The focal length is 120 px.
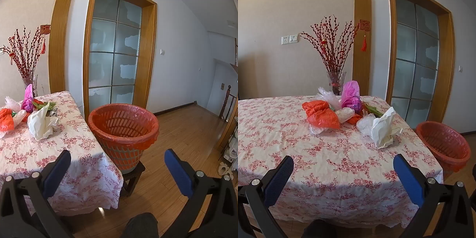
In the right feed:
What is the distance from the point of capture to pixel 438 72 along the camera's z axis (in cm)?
145.0

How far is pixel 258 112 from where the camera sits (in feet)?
1.45

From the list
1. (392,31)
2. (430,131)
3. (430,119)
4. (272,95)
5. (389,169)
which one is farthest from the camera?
(430,119)

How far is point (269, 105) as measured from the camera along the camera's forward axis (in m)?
0.53

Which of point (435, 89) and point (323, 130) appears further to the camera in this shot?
point (435, 89)

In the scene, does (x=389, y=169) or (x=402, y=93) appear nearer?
(x=389, y=169)

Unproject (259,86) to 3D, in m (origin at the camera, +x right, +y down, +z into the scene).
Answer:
(-1.037, -0.363, 0.954)

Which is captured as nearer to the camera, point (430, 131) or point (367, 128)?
point (367, 128)

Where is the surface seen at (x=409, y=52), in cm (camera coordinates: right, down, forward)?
(72.0, -87.9, 131.5)

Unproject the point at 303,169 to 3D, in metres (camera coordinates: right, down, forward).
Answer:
(-0.112, 0.107, 0.222)

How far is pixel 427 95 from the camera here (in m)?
1.65

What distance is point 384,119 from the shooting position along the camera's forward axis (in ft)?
1.00

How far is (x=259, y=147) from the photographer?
0.25 meters

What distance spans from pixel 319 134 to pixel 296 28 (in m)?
1.08

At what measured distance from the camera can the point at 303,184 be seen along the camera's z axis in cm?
19.2

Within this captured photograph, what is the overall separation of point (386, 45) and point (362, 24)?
635 millimetres

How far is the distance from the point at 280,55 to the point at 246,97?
0.68m

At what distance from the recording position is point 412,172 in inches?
3.13

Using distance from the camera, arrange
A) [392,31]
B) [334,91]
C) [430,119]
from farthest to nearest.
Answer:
1. [430,119]
2. [392,31]
3. [334,91]

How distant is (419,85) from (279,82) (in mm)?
1803

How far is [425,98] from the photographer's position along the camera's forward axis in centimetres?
166.3

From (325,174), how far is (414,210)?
384 millimetres

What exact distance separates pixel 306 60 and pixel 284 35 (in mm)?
378
